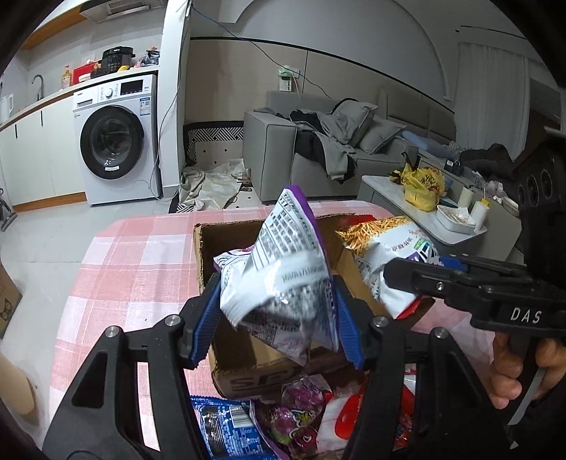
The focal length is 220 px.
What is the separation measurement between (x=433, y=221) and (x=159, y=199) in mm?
2225

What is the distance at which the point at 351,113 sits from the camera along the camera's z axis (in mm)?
2090

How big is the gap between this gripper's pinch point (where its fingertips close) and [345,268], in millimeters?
292

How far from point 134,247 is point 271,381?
43.7cm

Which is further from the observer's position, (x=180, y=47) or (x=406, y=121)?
(x=406, y=121)

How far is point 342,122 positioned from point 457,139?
137.18 inches

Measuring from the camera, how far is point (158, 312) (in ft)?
1.032

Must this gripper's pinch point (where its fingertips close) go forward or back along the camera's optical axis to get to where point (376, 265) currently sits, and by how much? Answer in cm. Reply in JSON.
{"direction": "forward", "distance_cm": 7.1}

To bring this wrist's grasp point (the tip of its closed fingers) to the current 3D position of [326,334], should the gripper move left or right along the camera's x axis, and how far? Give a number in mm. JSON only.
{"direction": "right", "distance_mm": 27}

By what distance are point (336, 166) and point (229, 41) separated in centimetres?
177.2

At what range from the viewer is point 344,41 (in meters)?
1.942

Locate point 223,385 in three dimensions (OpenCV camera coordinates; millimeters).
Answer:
(-49, 146, 151)

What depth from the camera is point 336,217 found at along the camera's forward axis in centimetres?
35.7

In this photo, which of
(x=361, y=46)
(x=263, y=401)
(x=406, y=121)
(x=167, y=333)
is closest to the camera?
(x=167, y=333)

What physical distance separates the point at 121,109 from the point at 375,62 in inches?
120.46

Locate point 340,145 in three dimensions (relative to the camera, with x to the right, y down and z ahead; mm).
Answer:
(599, -738, 1966)

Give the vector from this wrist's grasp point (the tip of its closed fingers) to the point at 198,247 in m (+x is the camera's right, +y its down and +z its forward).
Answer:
(-0.099, -0.003, 0.130)

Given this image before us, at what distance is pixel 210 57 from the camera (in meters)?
1.726

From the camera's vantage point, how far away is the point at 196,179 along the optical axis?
2114 millimetres

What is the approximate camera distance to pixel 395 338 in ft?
0.206

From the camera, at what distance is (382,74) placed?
2.308m

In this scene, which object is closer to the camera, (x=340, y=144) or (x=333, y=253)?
(x=333, y=253)

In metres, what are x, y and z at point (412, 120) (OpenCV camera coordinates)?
(2.184, -1.653, 2.771)

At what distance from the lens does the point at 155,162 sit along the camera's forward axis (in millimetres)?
1712

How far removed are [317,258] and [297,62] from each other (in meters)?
2.658

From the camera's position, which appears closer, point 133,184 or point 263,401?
point 263,401

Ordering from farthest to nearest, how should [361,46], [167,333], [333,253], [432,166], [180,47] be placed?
1. [361,46]
2. [432,166]
3. [180,47]
4. [333,253]
5. [167,333]
